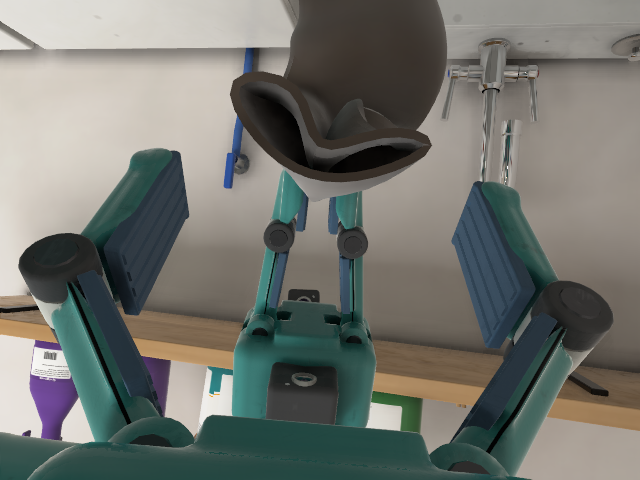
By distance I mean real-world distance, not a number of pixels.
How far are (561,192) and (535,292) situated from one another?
0.77 m

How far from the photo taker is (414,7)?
25.5 cm

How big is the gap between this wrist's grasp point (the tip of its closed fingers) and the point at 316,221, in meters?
0.72

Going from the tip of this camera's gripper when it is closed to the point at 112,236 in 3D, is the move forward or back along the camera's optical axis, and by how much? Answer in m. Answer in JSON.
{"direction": "back", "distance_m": 0.036}

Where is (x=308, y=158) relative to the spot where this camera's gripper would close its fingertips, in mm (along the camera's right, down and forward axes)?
(-5, -17, 16)

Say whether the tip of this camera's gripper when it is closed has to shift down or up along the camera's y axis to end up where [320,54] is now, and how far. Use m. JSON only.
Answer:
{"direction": "up", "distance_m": 0.093}

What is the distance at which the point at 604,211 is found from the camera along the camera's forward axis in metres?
0.76

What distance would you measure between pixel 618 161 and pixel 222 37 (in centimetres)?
75.9

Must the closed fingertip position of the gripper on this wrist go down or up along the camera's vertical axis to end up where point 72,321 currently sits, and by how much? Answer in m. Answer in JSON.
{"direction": "down", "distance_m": 0.028}

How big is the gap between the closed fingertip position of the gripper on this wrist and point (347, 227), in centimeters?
7.1

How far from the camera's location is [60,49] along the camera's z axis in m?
1.00

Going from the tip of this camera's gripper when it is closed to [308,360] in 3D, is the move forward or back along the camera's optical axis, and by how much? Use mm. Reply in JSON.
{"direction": "forward", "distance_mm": 75}

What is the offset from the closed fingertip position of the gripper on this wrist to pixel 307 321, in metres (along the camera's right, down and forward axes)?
(-0.008, 0.054, 0.092)

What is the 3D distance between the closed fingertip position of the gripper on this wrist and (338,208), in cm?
6.7

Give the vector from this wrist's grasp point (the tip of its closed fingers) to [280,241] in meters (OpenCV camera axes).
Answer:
(-0.020, 0.012, 0.070)

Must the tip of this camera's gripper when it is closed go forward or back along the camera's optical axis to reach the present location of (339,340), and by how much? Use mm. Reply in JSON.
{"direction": "forward", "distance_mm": 81}

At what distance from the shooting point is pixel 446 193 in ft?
2.66

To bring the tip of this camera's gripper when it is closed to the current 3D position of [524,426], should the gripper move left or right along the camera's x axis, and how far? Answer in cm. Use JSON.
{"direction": "right", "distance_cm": 3.7}

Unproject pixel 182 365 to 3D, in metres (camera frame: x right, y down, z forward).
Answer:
(-0.280, 0.256, 0.886)

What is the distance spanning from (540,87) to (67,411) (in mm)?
978
